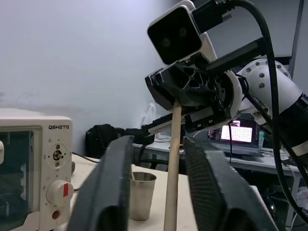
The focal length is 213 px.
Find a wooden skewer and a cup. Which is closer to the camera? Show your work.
Wooden skewer: at (172, 178), depth ≈ 10.3 cm
Cup: at (142, 195), depth ≈ 43.7 cm
Comparison: 10.3 < 43.7
Closer to the camera: wooden skewer
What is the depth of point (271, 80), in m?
0.20
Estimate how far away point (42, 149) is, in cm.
32.0
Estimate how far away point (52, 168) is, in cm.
33.5
